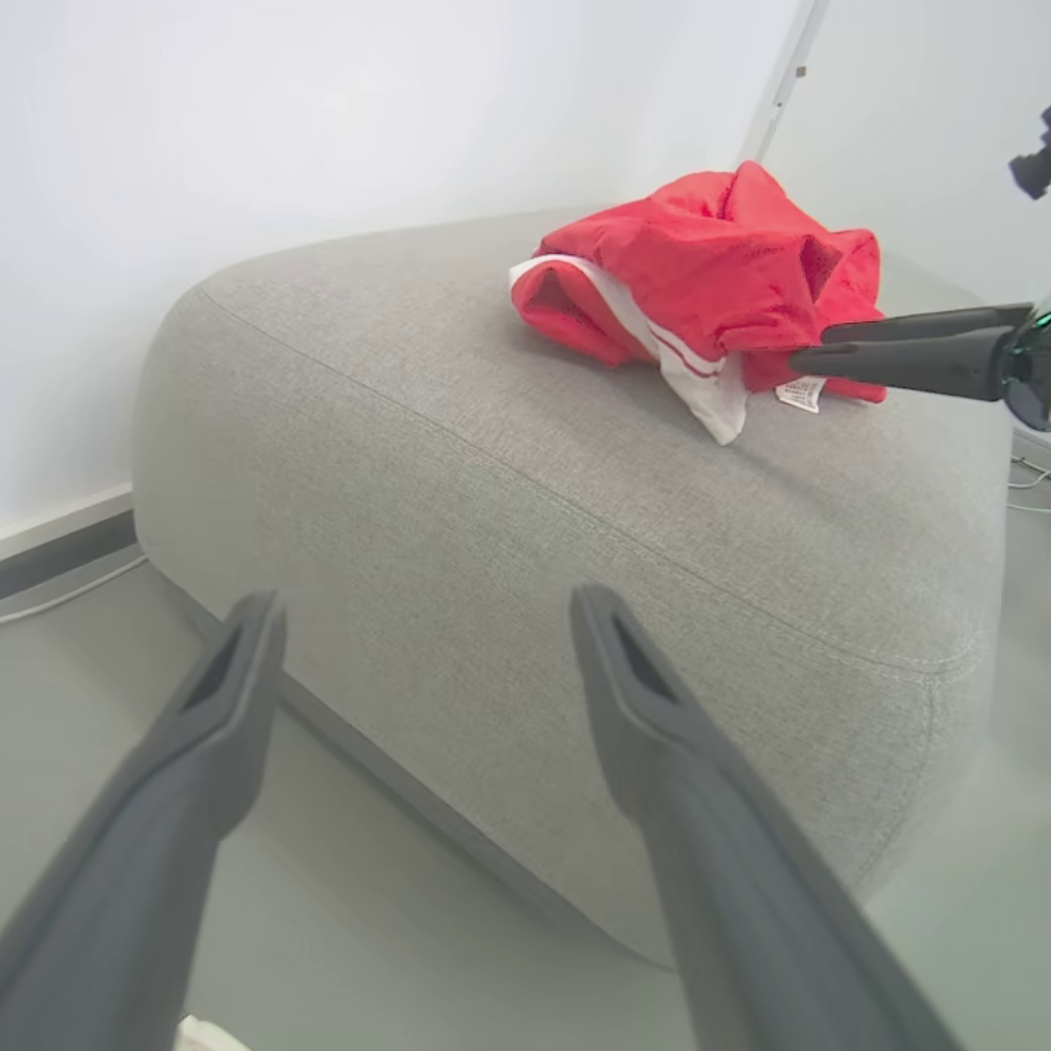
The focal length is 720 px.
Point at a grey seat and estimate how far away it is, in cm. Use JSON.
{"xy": [499, 467], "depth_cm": 36.6}
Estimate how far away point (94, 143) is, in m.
0.493
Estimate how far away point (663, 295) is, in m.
0.372
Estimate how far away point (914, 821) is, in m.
0.315
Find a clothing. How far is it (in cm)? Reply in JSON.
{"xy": [704, 270], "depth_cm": 35.8}
